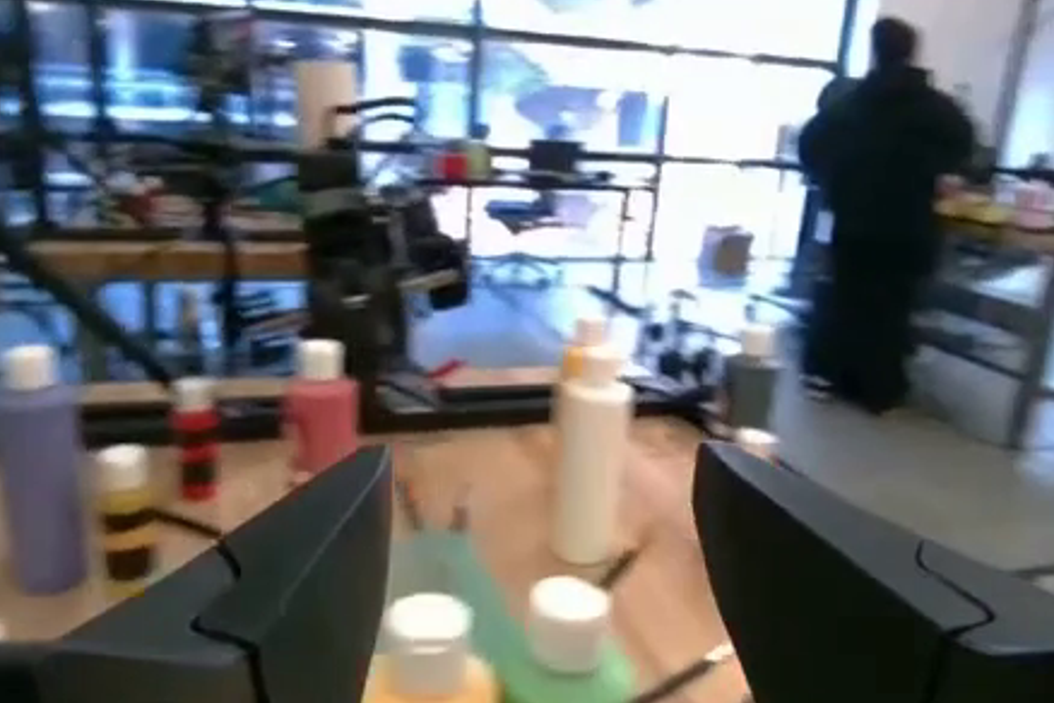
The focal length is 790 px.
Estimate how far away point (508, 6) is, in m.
4.549
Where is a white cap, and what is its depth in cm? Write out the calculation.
Location: (569, 600)
Endpoints: (564, 673), (572, 579)
Span in pixels = sqrt((572 - 564)^2 + (673 - 579)^2) = 94 px
True span ≈ 3.1 cm
Distance from the camera = focal length * true span / span in pixels = 790 * 3.1 / 94 = 26.1 cm
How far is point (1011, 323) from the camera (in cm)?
313.9
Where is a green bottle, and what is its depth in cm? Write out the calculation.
Location: (569, 684)
Endpoints: (503, 682), (631, 686)
Span in pixels = sqrt((631 - 503)^2 + (686 - 682)^2) = 128 px
True span ≈ 4.4 cm
Distance from the camera = focal length * true span / span in pixels = 790 * 4.4 / 128 = 27.2 cm
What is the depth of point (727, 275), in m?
5.169
